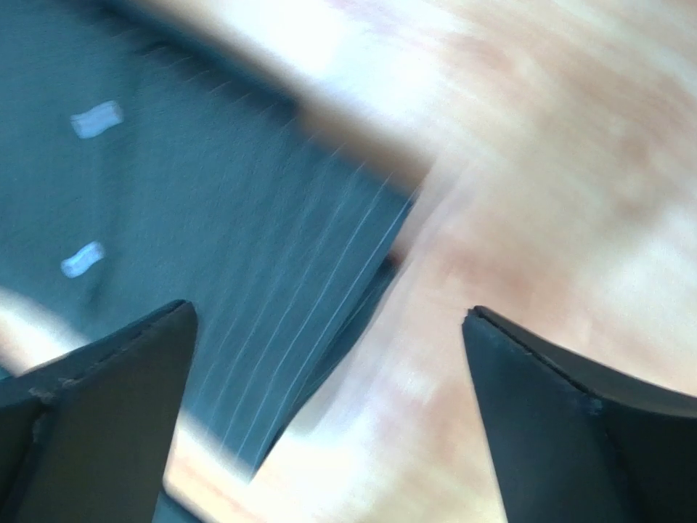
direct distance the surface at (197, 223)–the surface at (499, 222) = 145 millimeters
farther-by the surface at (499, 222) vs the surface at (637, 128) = 33 millimeters
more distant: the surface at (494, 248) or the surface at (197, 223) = the surface at (197, 223)
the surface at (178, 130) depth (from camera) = 220 millimeters
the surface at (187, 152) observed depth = 222 millimeters
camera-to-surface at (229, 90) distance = 203 millimeters
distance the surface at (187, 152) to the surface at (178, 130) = 11 millimeters
